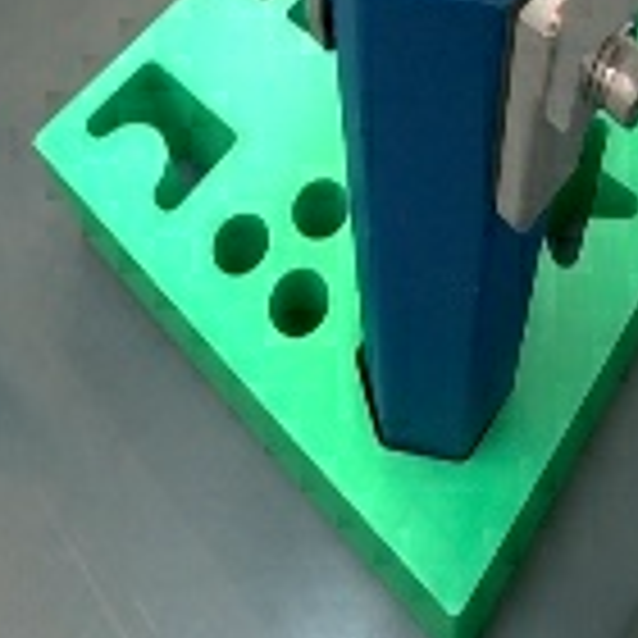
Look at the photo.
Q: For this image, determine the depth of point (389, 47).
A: 12.0 cm.
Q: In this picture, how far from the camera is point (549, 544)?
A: 26.1 cm.
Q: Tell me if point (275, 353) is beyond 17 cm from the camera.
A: Yes.
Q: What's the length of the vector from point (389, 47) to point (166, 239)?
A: 18.0 cm.
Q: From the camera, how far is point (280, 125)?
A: 29.9 cm.
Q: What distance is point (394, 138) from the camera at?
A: 13.5 cm.
